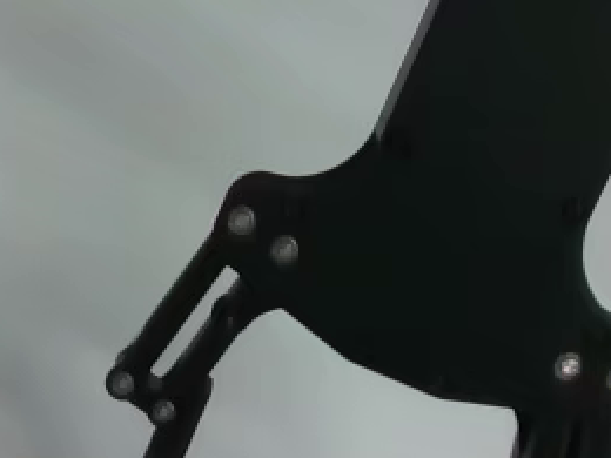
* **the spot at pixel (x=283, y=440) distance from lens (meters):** 0.398
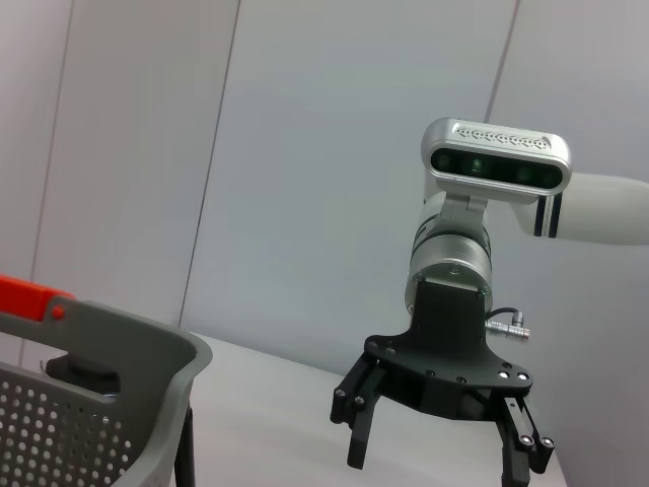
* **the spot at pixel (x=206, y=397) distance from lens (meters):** 0.747
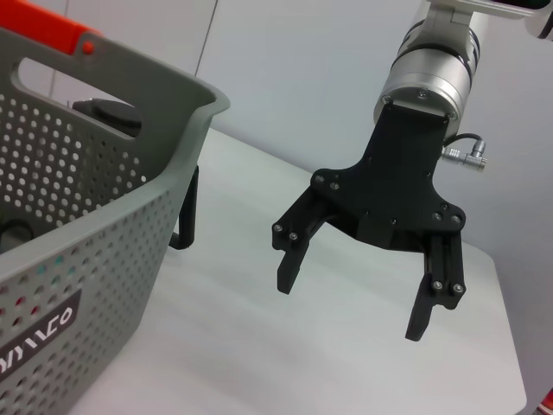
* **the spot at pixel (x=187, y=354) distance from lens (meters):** 0.400
